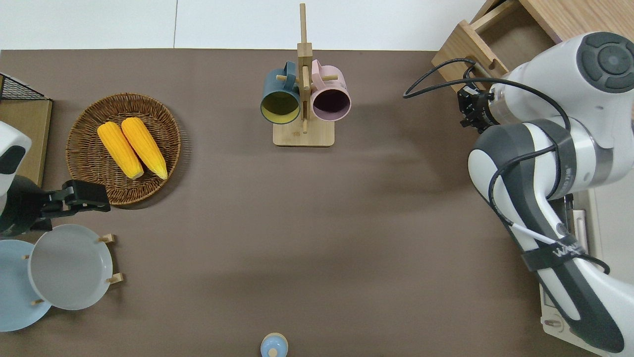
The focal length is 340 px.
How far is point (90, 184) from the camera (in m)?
0.454
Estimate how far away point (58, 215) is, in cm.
44.6
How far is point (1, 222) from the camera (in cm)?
36.2
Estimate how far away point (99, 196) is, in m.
0.472
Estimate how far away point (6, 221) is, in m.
0.368
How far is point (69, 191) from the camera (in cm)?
42.6
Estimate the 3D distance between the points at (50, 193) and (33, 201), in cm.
3.2
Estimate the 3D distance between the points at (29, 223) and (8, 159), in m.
0.092
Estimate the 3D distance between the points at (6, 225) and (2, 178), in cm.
6.1
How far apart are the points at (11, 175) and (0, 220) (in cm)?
5.3
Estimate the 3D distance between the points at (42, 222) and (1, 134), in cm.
21.6
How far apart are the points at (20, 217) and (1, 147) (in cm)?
8.8
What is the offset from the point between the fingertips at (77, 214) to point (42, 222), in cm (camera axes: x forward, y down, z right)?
-1.5, 1.0, -4.1
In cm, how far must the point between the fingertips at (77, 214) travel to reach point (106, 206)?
5.4
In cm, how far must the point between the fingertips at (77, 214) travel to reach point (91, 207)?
7.3
